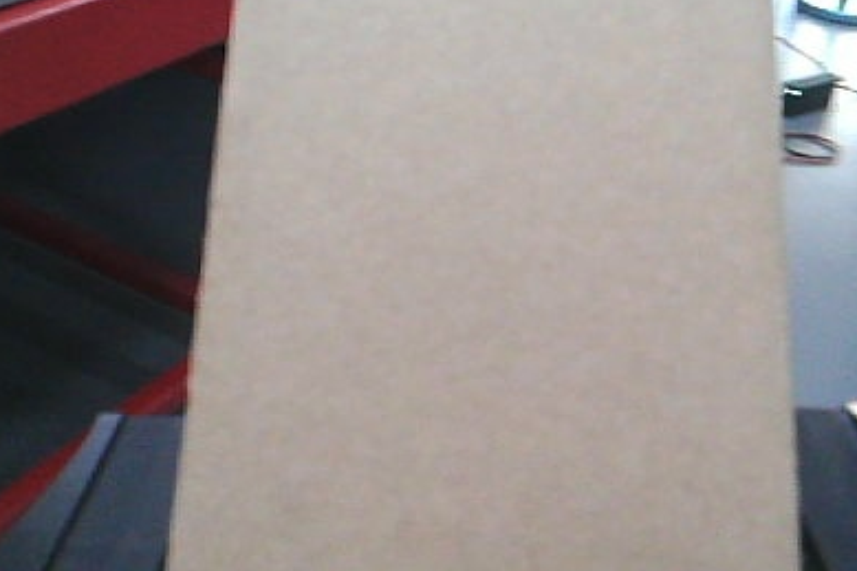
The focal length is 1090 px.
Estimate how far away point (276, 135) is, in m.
0.089
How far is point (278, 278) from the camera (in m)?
0.086
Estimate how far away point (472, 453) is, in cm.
8.3
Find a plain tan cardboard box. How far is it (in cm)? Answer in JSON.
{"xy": [485, 505], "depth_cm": 8.2}
